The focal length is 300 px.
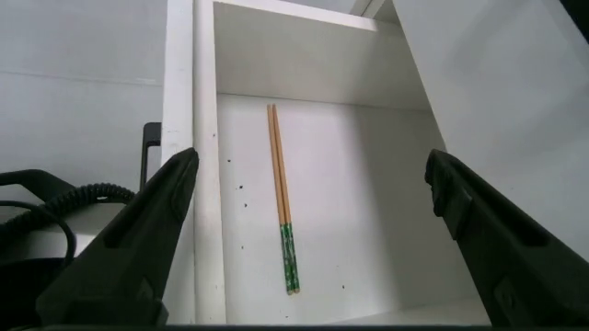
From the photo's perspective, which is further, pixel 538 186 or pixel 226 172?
pixel 226 172

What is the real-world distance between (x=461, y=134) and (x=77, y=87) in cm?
81.6

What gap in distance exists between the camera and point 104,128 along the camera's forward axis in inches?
26.95

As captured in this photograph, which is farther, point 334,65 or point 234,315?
point 334,65

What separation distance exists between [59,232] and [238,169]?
256 millimetres

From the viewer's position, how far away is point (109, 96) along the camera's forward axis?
719 mm

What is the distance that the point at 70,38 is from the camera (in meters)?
0.762

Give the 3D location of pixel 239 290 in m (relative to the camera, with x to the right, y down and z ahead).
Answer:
(-0.053, 0.125, 0.304)

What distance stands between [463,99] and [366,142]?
0.659 ft

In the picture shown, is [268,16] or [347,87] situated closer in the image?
[268,16]

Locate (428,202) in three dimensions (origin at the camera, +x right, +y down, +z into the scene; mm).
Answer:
(186, 49, 409)

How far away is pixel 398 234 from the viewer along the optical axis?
37.7 cm

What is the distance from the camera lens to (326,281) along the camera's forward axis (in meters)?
0.327

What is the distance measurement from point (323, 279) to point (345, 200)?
10.0 centimetres

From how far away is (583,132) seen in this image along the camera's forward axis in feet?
0.512

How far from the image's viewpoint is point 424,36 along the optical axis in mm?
260

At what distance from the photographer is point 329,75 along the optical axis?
0.385 meters
